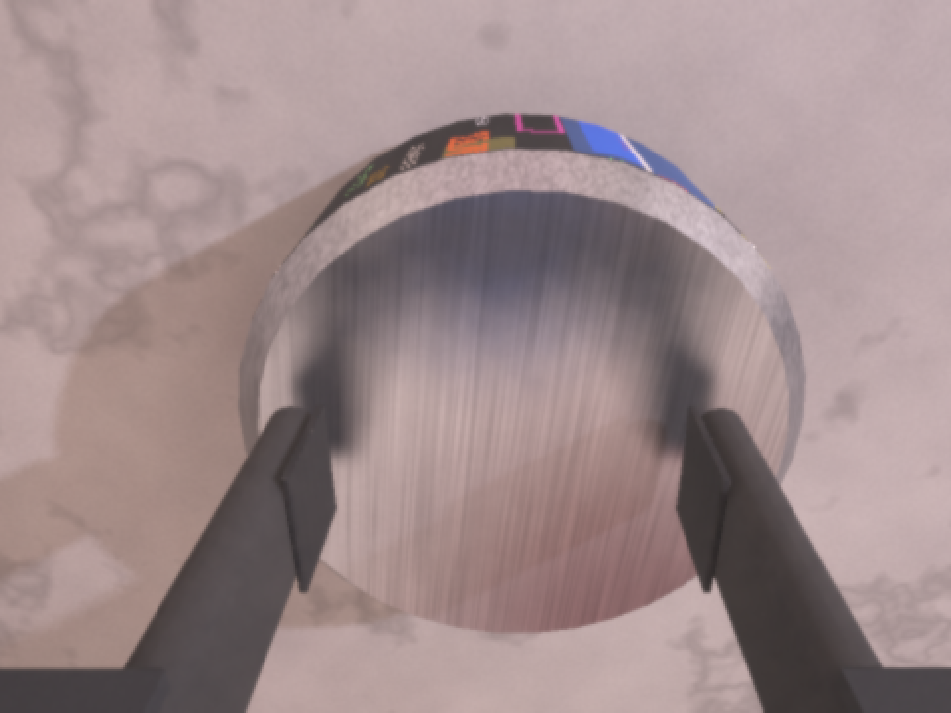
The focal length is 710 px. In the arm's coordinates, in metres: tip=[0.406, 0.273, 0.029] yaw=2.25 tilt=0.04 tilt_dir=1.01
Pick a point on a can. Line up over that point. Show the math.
Can: at (520, 369)
Going straight down, the gripper lands at: (506, 436)
Error right in the image ≈ 0.002 m
Error up in the image ≈ 0.012 m
Image right, in the arm's axes = (cos(yaw), sin(yaw)) = (cos(2.25), sin(2.25)) = (-0.628, 0.778)
Image up, in the arm's axes = (-sin(yaw), cos(yaw)) = (-0.778, -0.628)
Move = error right × image right + error up × image up = 0.002 × (-0.628, 0.778) + 0.012 × (-0.778, -0.628) = (-0.011, -0.006) m
Target = tip + move = (0.406, 0.273) + (-0.011, -0.006) = (0.395, 0.267) m
Length of the move = √((-0.011)² + (-0.006)²) = 0.013 m
Lined up already (within 0.02 m)? 0.013 < 0.02, so yes
